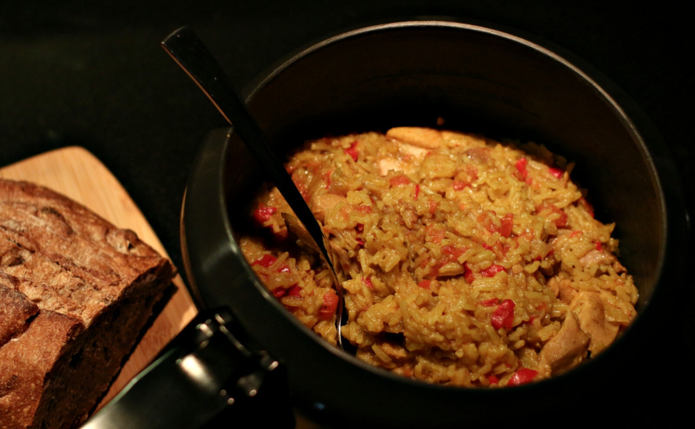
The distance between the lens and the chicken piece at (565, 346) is 15.8 inches.
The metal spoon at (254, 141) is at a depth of 15.6 inches.
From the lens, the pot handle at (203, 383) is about 13.1 inches away.
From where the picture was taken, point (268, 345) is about 13.6 inches away.
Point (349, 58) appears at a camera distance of 17.8 inches.
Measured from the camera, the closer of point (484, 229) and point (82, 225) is point (484, 229).
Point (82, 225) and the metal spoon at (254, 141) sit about 6.5 inches from each other.
